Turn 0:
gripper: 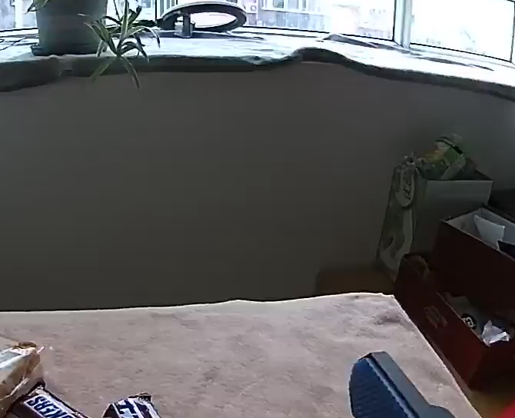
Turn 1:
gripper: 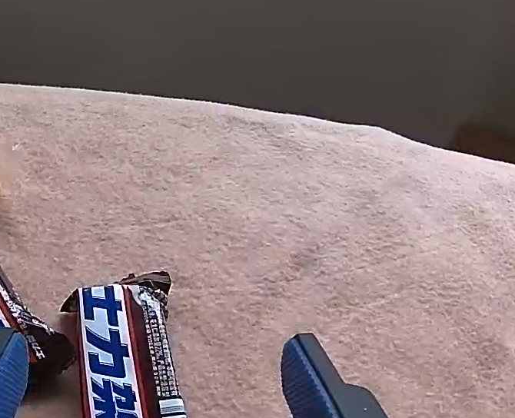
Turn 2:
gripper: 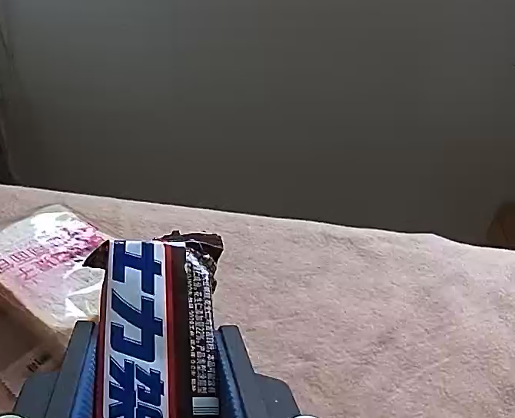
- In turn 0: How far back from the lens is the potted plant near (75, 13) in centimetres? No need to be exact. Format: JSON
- {"answer_cm": 74}
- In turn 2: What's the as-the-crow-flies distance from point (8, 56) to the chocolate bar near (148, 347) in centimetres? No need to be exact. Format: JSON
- {"answer_cm": 83}
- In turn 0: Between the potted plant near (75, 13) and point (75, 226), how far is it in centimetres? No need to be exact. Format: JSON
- {"answer_cm": 39}
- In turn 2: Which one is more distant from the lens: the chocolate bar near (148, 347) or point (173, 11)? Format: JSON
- {"answer": "point (173, 11)"}
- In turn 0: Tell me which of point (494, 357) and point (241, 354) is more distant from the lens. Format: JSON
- {"answer": "point (494, 357)"}
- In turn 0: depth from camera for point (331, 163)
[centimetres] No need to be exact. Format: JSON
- {"answer_cm": 94}
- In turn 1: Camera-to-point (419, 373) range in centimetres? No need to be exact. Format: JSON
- {"answer_cm": 17}
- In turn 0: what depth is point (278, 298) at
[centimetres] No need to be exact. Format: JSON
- {"answer_cm": 103}
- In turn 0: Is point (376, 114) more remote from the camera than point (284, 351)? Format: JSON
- {"answer": true}
